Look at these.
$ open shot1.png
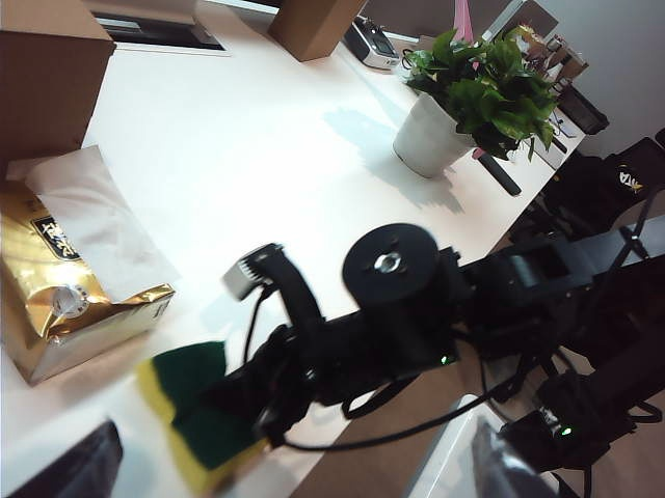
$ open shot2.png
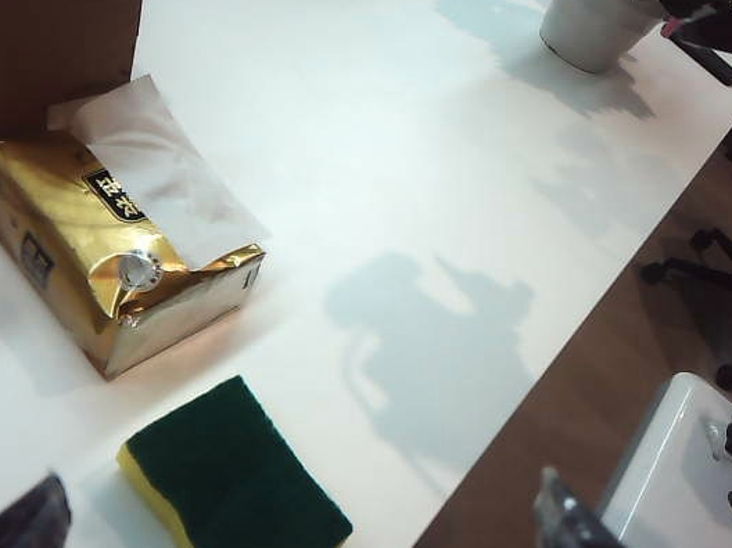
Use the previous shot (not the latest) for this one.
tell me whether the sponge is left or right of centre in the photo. left
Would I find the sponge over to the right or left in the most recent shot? left
